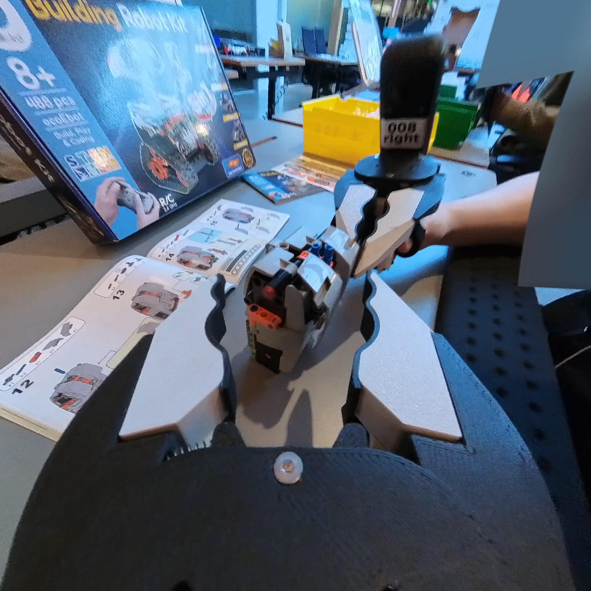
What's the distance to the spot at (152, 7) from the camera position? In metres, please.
~0.312 metres
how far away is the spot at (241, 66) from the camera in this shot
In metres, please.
~2.084 metres
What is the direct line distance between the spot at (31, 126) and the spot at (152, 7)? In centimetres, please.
~23.2 centimetres
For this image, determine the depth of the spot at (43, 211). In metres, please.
~0.362 metres
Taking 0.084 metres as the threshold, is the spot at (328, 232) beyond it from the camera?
yes
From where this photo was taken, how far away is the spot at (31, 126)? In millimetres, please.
~228 millimetres
